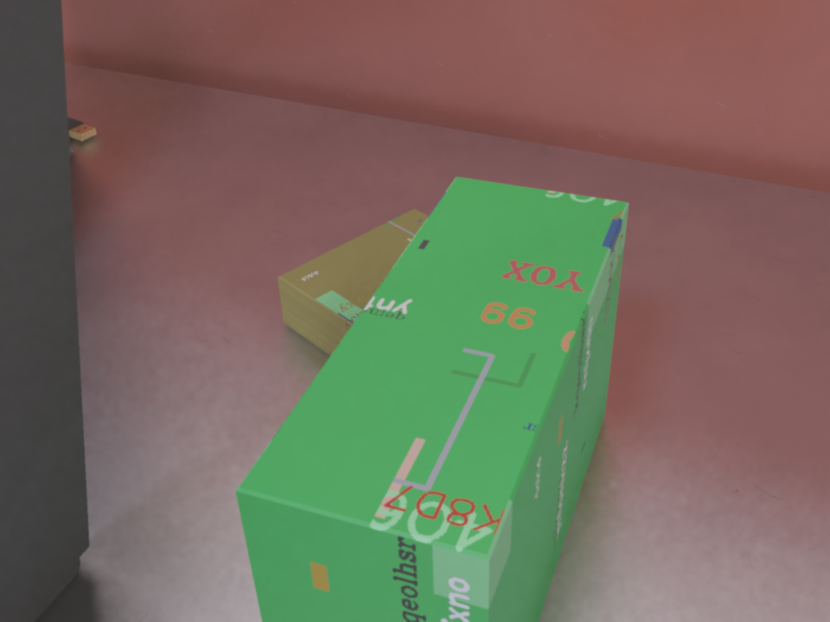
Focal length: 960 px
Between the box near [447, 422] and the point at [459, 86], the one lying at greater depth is the point at [459, 86].
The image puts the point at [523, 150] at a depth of 58.6 centimetres.
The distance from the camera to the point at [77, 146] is 61.0 centimetres.
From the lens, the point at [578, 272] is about 30.0 centimetres away.
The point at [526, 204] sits 33.5 centimetres from the camera.
